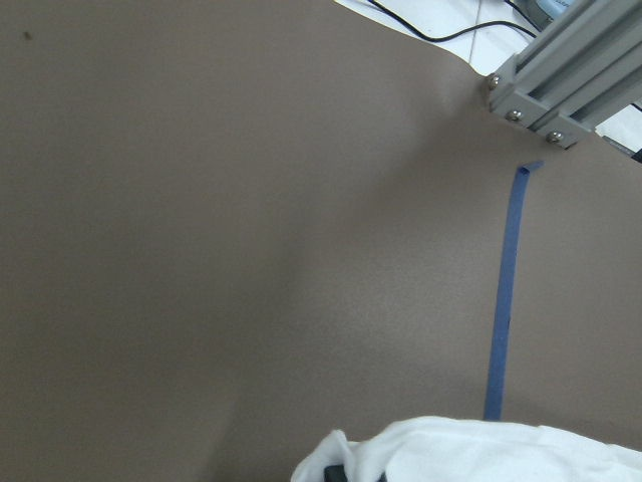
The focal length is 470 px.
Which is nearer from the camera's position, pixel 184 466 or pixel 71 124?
pixel 184 466

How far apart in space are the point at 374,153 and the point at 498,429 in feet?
0.500

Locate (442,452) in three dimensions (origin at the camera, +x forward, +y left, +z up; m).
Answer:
(0.191, -0.050, -0.085)

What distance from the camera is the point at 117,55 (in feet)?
0.758

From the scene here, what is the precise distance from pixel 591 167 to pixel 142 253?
29.5 centimetres

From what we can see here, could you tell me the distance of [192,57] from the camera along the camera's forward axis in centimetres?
24.5

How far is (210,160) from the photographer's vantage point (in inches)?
8.98

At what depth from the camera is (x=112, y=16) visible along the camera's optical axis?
23.8 cm

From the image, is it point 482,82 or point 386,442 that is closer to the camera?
point 386,442

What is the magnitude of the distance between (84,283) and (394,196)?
15.8cm

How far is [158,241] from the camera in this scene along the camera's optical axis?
0.206 m

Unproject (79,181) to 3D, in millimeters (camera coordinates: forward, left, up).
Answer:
(204, 106, 27)

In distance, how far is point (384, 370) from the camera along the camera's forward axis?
0.722ft

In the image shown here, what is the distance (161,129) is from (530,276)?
21.7 cm

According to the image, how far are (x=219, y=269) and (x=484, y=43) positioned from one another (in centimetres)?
42.6

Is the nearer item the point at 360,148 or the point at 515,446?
the point at 515,446

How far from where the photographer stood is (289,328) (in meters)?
0.212

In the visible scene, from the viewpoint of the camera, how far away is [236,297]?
20.9cm

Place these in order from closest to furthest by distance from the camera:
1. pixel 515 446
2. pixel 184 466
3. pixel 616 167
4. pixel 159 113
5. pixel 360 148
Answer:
pixel 184 466
pixel 515 446
pixel 159 113
pixel 360 148
pixel 616 167

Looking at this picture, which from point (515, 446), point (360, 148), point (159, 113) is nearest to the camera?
point (515, 446)

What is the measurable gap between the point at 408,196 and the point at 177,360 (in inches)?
5.84

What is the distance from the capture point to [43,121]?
0.208m

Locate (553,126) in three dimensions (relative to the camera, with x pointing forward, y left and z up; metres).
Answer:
(0.296, -0.147, 0.075)
